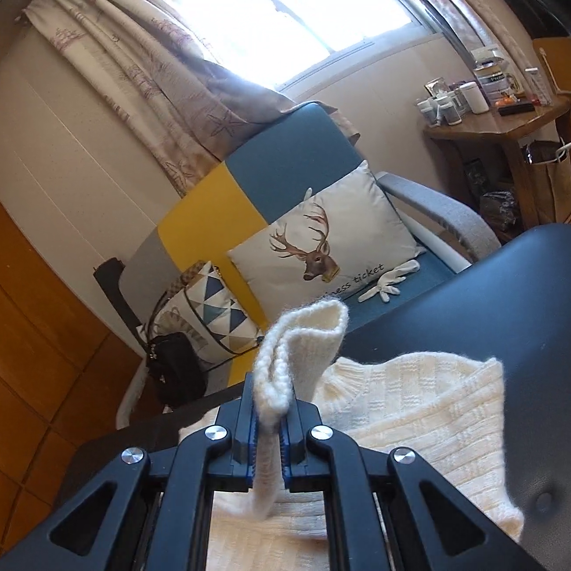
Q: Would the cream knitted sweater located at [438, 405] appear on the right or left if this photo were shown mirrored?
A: left
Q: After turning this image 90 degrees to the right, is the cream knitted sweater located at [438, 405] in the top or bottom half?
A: bottom
